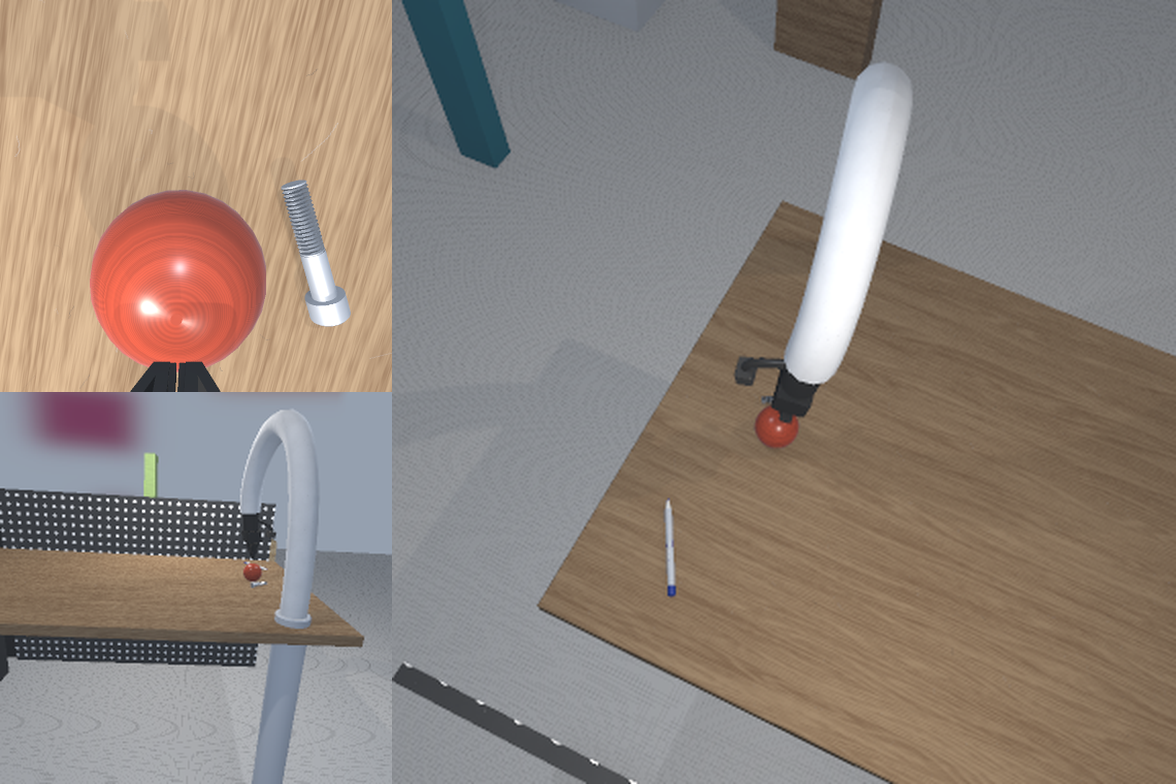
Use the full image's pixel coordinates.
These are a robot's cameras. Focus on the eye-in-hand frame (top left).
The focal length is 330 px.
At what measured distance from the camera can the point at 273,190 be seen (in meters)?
0.16

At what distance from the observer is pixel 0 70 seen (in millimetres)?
150

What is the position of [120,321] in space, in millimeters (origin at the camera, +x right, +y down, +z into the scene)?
(-23, 38, 102)

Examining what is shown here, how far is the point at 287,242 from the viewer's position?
0.16 meters

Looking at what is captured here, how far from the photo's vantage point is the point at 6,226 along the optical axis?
6.30 inches

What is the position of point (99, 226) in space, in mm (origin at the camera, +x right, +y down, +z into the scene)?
(-46, 15, 161)

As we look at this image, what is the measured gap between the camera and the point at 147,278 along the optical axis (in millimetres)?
99

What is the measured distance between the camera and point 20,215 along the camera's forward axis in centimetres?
15.9

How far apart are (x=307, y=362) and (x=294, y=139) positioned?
4.53 inches

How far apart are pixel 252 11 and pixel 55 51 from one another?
0.09 meters

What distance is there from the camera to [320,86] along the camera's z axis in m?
0.15

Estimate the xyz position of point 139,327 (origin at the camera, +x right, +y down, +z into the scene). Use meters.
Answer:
(-0.017, 0.039, 0.100)

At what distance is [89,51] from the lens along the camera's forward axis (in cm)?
14.9

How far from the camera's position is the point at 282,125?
156mm
